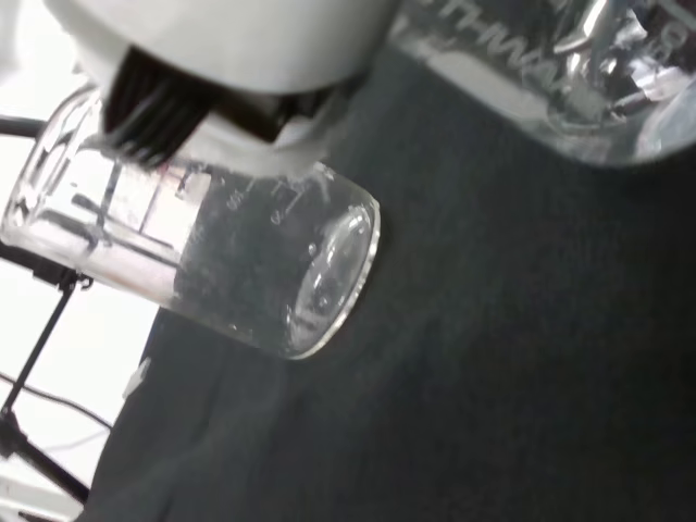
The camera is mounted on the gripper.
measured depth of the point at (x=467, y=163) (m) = 0.178
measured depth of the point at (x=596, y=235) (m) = 0.120
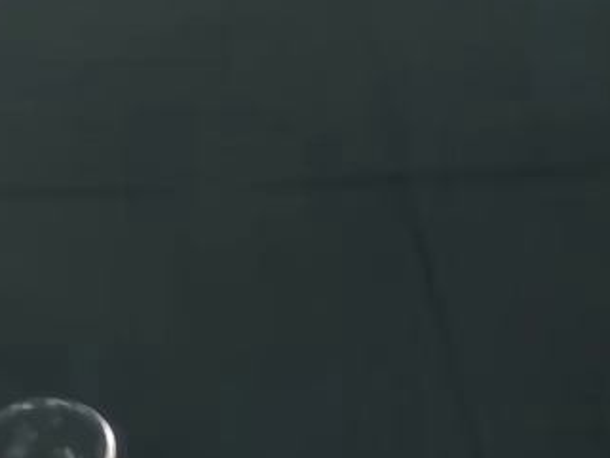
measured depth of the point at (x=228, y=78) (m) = 0.895
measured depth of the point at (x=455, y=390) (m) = 0.661
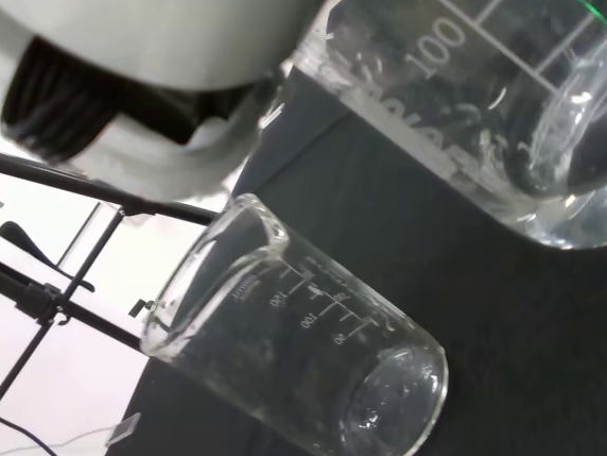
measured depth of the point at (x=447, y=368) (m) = 0.246
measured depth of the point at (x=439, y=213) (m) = 0.322
